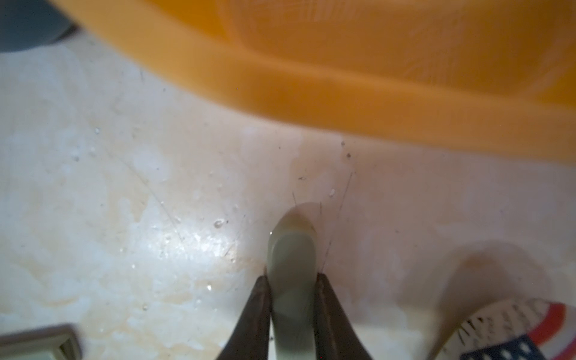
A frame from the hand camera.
camera range to the spot at pixel column 476, row 201 (centimetres)	9.4
camera-to-spot at pixel column 317, row 28 distance (centimetres)	8.0
depth to the spot at pixel column 149, row 207 (centimetres)	9.4
the spot at pixel column 145, row 301 distance from viewpoint (centimetres)	10.1
depth at the spot at pixel column 173, row 283 (centimetres)	10.0
the spot at pixel column 214, row 295 distance from lens (centimetres)	10.1
the spot at pixel column 194, row 205 z-depth (centimetres)	9.4
